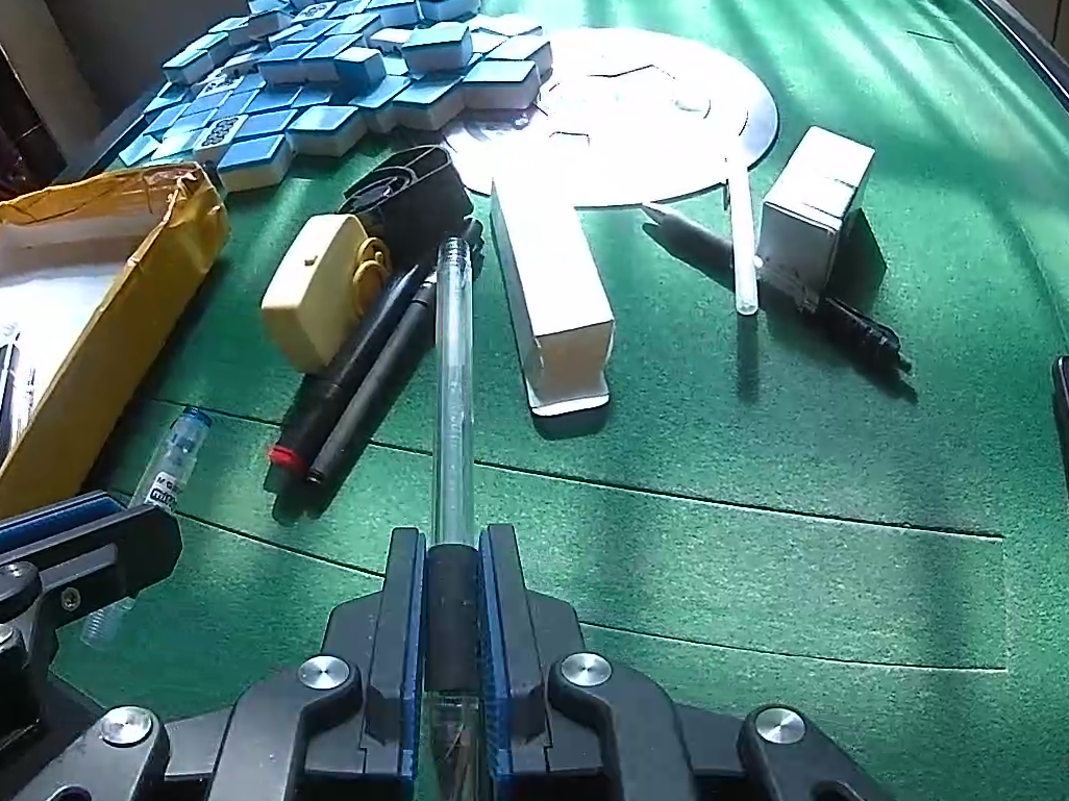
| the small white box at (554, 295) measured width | 1.5in. |
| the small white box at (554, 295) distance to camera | 9.5in. |
